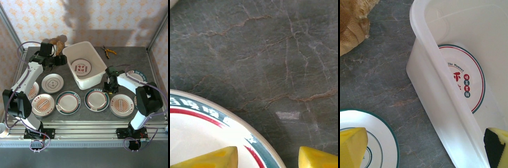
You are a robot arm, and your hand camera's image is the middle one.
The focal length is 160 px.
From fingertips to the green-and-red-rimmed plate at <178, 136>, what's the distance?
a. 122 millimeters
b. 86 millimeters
b
